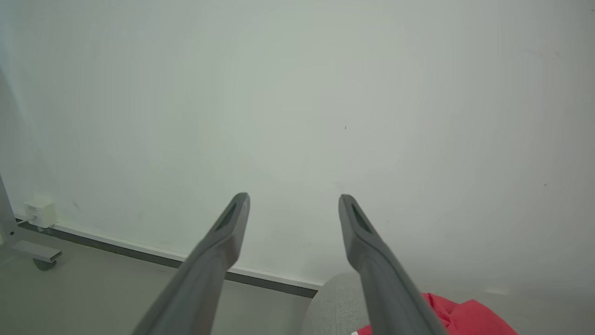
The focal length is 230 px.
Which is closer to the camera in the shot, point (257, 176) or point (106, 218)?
point (257, 176)

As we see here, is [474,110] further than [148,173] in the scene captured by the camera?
No

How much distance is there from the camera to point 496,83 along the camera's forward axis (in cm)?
49.7

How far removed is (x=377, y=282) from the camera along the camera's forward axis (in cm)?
6.7

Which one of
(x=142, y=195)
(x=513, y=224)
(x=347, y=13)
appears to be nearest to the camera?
(x=347, y=13)

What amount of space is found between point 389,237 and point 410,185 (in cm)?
17.3

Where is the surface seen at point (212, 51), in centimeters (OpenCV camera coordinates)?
(-21.2, -33.4, 55.8)

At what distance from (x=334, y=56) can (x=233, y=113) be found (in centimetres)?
29.1

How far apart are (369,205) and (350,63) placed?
374 millimetres

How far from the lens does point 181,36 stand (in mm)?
553

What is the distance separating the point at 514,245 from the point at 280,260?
701mm

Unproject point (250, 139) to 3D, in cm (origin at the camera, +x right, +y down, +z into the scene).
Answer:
(-13.1, -12.8, 62.7)

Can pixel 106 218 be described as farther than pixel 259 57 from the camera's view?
Yes

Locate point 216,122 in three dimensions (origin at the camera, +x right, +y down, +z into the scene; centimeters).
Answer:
(-22.3, -17.5, 62.2)

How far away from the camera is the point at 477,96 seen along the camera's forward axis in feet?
1.684

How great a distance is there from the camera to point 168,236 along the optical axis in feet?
2.597

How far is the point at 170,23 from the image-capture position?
0.545m

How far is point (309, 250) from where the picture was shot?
736 millimetres

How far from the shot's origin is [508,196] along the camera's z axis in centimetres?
58.5

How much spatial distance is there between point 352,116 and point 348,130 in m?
0.036

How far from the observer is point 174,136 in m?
0.651

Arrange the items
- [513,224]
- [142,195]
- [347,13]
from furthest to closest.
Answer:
[142,195], [513,224], [347,13]

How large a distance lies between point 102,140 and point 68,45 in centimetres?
27.0
